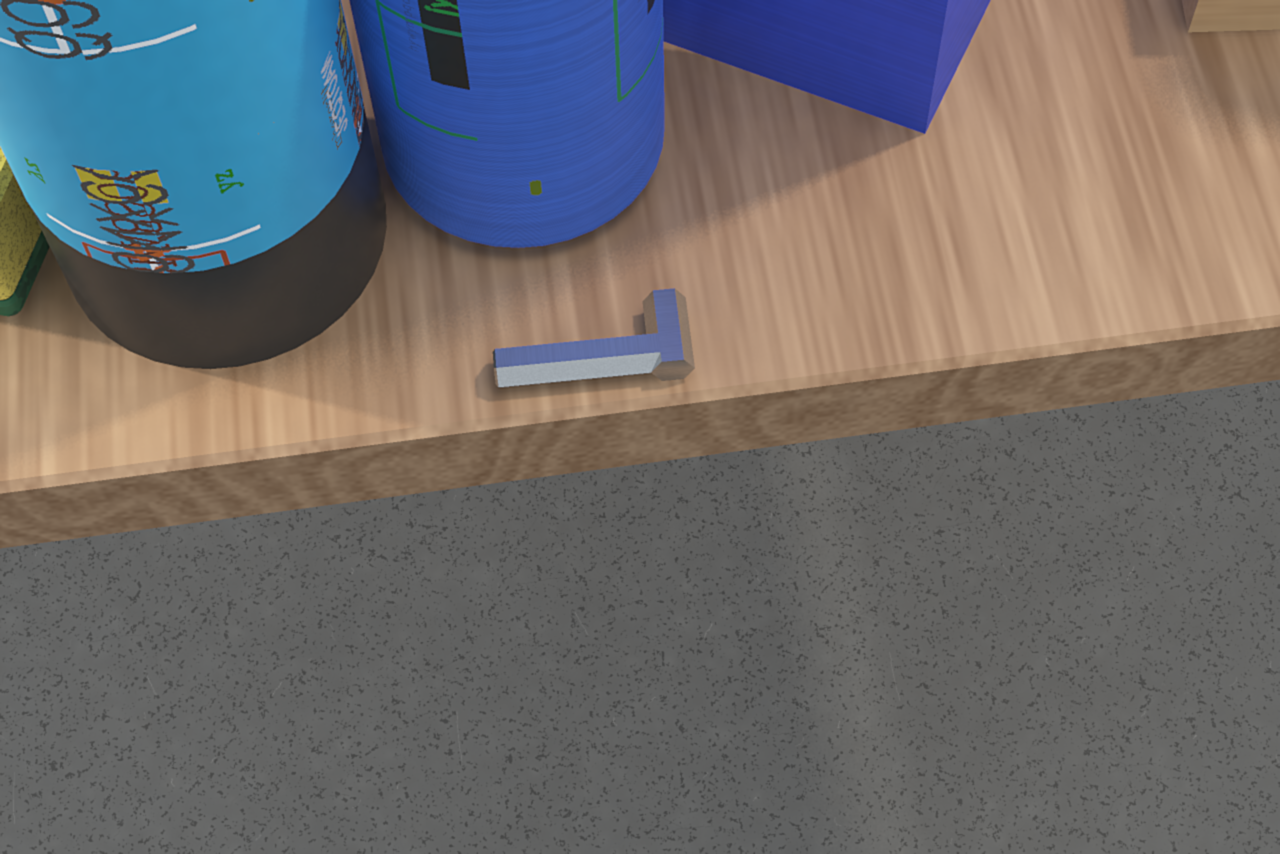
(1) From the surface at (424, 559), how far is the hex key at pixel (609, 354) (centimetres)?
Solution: 81.2
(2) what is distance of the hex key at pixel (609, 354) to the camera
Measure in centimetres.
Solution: 45.3
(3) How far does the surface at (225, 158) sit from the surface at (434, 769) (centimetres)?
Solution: 82.5
